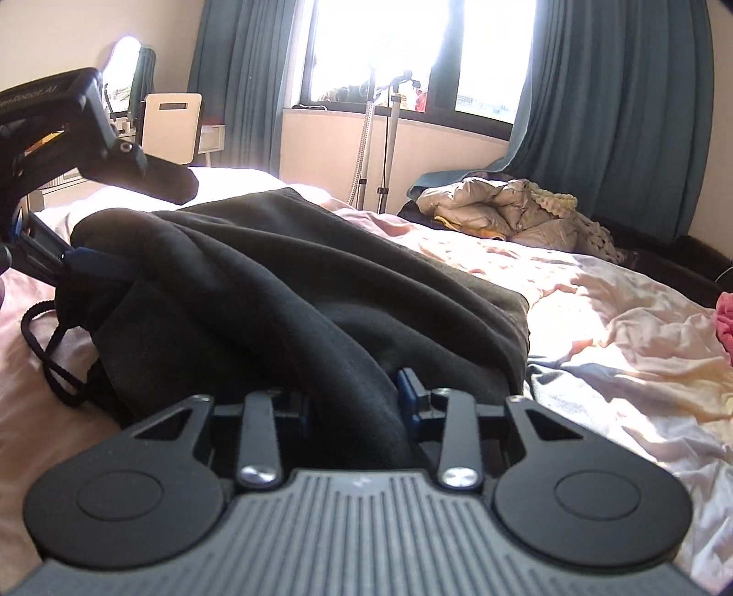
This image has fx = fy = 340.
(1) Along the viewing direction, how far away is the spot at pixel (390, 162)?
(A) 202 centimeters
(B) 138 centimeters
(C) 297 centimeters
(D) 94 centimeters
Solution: B
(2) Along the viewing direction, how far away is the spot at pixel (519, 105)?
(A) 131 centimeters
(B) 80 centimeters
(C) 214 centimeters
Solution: A
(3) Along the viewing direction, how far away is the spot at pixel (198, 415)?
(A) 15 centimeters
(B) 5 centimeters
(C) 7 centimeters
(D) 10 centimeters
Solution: C
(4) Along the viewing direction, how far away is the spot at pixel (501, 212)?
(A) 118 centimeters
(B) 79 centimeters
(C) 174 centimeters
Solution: A
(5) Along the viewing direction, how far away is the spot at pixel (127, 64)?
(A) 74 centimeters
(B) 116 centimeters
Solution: B
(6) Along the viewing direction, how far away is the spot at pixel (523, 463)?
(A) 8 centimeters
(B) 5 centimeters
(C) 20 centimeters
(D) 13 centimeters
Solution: B
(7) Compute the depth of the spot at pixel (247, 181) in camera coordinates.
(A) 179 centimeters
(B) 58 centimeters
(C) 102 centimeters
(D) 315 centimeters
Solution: B
